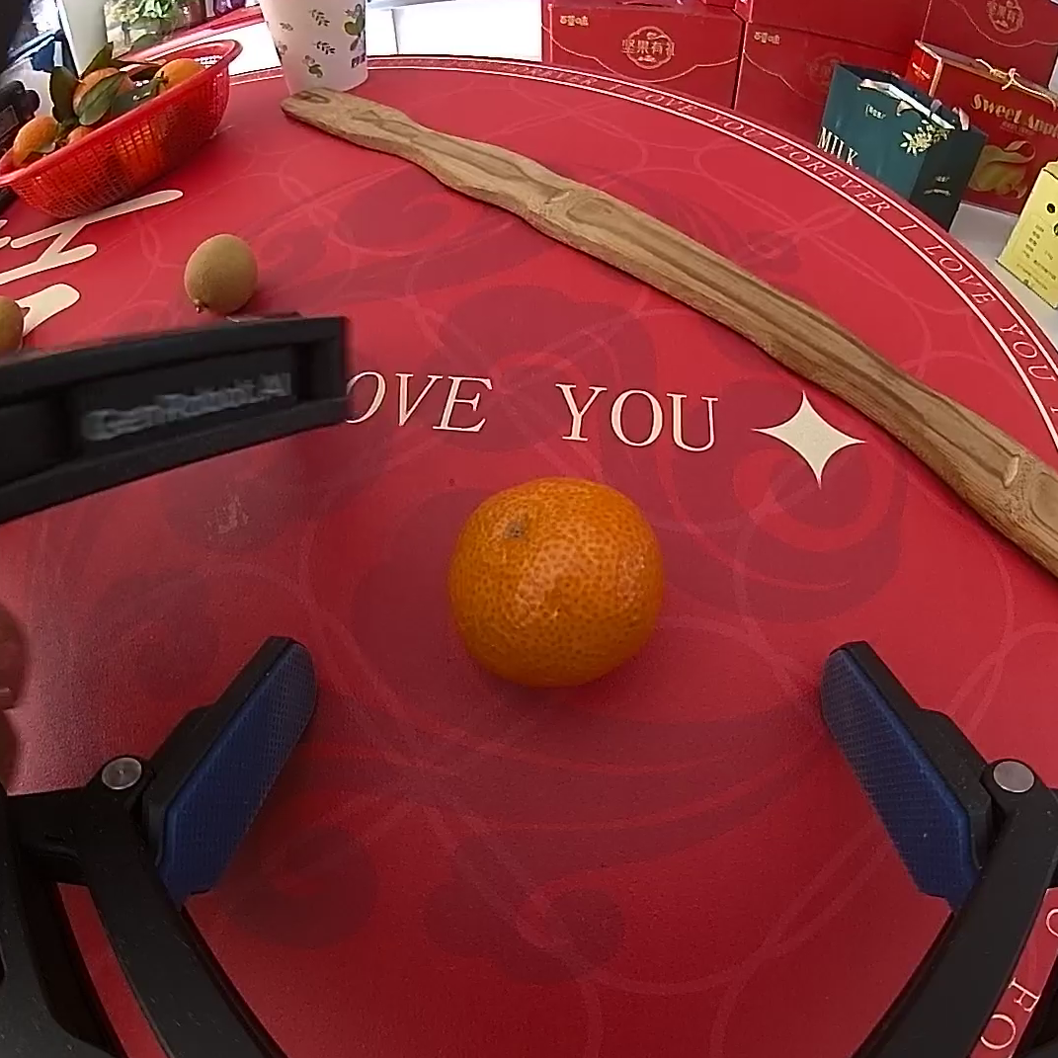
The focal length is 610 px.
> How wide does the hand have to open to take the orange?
1.4 inches
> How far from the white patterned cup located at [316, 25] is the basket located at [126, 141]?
5.0 inches
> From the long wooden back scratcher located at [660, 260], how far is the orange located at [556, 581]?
4.8 inches
